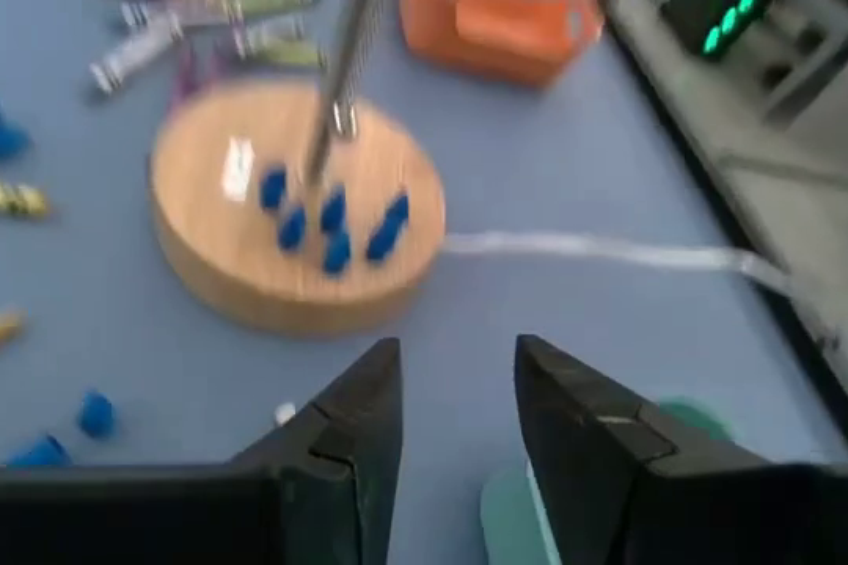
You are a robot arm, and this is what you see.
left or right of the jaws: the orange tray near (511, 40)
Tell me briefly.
The orange tray near (511, 40) lies to the gripper's right.

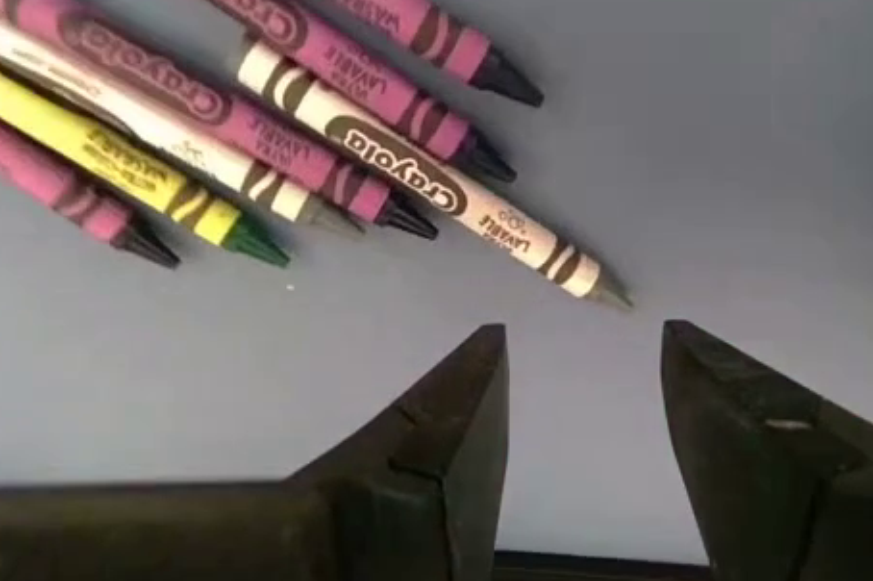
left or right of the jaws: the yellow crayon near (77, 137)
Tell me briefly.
The yellow crayon near (77, 137) lies to the gripper's left.

